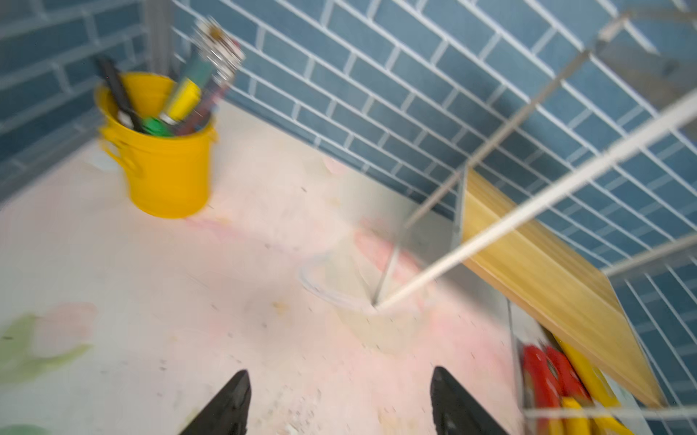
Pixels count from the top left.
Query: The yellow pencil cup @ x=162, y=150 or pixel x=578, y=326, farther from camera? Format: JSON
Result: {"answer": "pixel x=578, y=326"}
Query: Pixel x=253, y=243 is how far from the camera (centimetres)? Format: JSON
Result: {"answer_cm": 33.6}
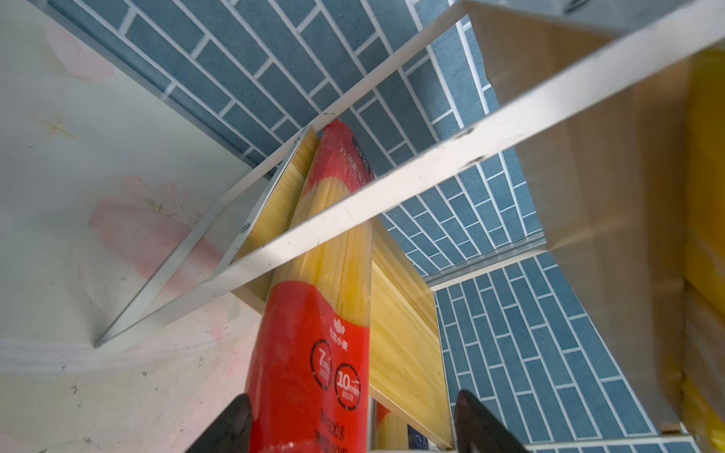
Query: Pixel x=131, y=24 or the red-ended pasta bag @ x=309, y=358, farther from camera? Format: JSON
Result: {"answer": "pixel x=131, y=24"}
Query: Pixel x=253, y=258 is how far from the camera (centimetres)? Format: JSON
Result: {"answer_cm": 12.2}
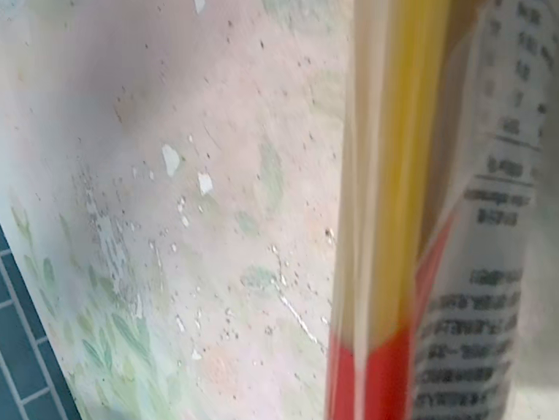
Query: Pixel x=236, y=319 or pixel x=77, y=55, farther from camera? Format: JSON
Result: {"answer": "pixel x=77, y=55"}
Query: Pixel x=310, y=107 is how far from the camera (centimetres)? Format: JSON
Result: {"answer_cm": 21.9}
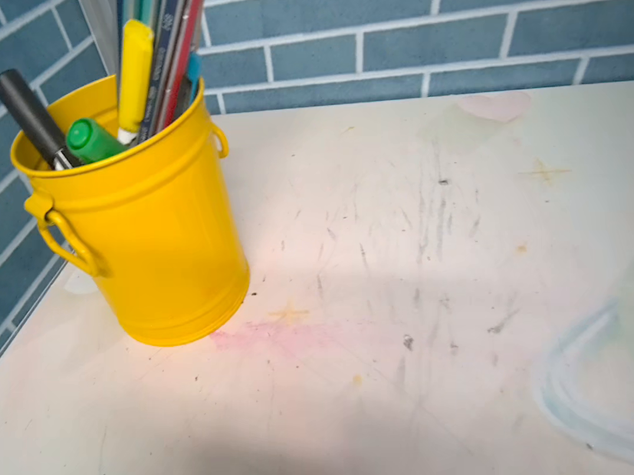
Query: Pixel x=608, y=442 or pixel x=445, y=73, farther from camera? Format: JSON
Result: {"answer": "pixel x=445, y=73"}
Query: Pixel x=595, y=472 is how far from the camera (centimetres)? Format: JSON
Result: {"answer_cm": 17.4}
